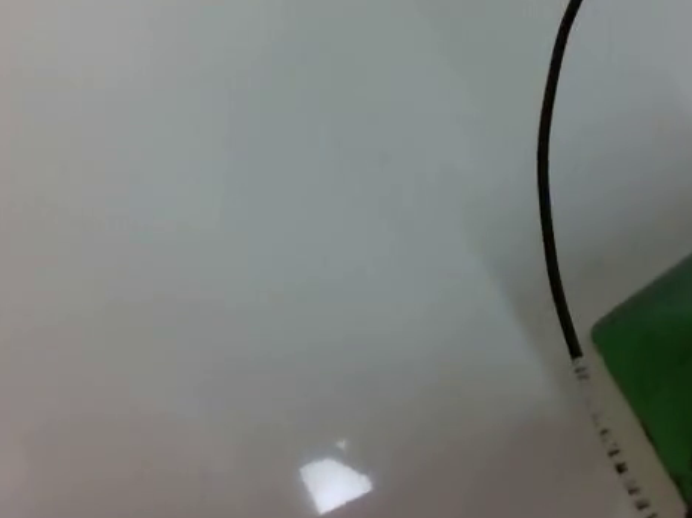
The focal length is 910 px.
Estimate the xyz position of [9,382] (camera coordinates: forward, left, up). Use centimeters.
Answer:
(12.6, 4.5, -1.7)

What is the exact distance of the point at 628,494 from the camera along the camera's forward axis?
5.87 inches

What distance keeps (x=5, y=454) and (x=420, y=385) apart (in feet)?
0.196

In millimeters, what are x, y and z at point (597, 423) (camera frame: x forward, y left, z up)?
(149, -42, -27)

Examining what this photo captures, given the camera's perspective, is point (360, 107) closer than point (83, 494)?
No

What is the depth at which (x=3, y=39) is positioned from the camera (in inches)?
5.32

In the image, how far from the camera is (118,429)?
0.423ft

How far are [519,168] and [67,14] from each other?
7.6 centimetres

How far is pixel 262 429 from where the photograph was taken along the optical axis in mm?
134

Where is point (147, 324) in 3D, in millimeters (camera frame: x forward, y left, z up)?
(133, 28, -9)

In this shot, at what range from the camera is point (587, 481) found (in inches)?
5.80

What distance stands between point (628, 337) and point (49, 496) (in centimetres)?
8.9

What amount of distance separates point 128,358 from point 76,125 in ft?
0.114

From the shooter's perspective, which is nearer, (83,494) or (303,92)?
(83,494)

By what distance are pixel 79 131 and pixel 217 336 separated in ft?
0.118

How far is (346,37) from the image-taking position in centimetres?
15.1

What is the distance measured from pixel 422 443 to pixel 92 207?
6.1cm

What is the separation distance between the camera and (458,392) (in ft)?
0.473

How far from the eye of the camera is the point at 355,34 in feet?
0.498

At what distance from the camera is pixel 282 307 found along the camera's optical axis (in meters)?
0.139
